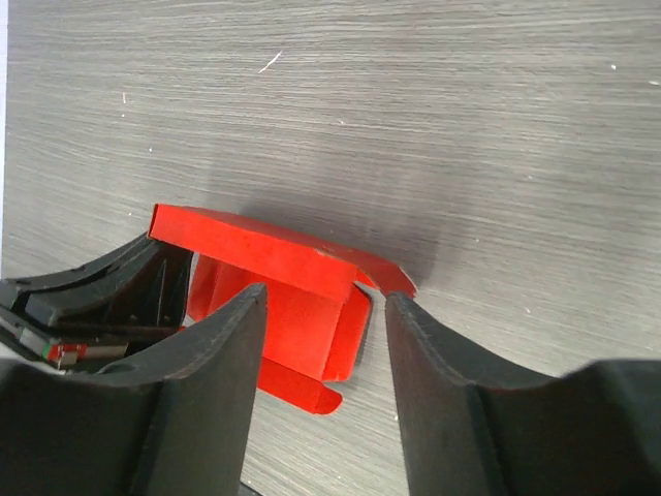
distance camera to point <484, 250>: 25.7 centimeters
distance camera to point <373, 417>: 30.4 centimeters
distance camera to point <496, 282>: 25.6 centimeters
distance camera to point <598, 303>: 23.0 centimeters
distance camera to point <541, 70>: 23.4 centimeters
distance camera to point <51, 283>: 23.2 centimeters
